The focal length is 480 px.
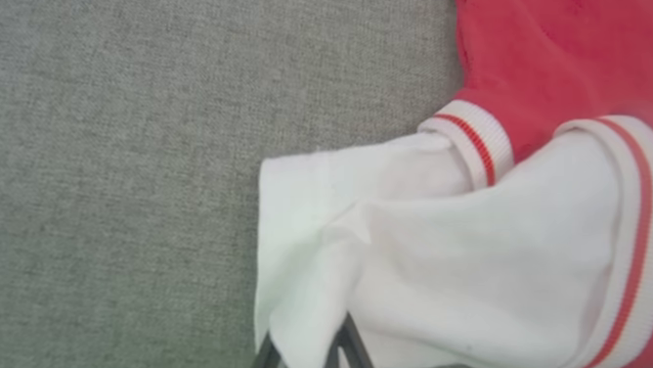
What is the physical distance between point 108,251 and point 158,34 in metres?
0.065

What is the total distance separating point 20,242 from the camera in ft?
0.367

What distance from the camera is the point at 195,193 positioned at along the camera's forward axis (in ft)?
0.410

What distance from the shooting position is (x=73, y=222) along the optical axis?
0.380 ft

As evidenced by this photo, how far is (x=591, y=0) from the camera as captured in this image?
174mm

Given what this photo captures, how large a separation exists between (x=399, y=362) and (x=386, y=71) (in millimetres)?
88

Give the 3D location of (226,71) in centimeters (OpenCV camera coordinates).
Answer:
(-2.9, -3.2, 14.1)

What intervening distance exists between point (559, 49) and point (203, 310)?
0.133 m

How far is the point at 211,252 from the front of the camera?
0.395 ft

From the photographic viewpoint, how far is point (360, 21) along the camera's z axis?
0.160m

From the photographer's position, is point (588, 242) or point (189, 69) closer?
point (588, 242)

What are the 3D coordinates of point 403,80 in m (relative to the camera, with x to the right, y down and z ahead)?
(0.024, -0.032, 0.154)

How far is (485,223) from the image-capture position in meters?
0.103

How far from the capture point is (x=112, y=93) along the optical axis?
13.1 centimetres

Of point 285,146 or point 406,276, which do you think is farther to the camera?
point 285,146

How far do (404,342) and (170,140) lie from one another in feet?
0.259

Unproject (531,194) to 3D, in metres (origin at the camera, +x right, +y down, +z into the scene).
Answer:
(0.044, 0.002, 0.104)

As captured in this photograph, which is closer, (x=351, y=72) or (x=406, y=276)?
(x=406, y=276)

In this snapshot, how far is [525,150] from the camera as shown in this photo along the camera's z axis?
0.407ft

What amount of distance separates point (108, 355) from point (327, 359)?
6.1cm

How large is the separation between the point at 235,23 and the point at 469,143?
0.257 ft
